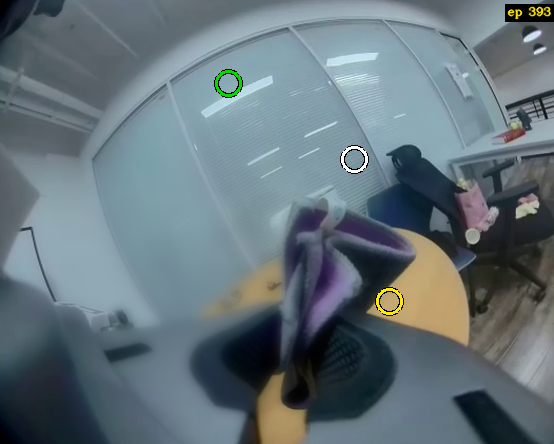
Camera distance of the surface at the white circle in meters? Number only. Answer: 0.924
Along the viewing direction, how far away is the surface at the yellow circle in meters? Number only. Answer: 0.263
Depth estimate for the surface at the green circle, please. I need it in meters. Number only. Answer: 0.919
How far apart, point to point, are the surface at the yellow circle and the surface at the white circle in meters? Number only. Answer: 0.922
